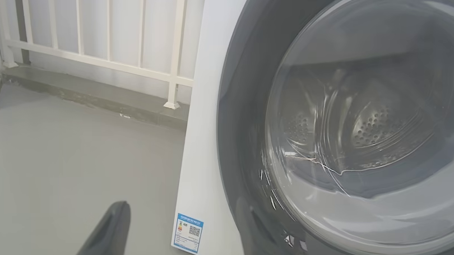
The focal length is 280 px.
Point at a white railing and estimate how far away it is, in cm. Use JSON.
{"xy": [109, 19], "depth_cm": 120.9}
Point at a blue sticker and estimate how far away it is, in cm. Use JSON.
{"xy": [189, 233], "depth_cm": 66.2}
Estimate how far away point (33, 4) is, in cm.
128.9
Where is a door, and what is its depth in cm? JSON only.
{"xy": [393, 119], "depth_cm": 44.7}
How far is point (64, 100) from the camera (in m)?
1.425
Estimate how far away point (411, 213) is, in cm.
47.3
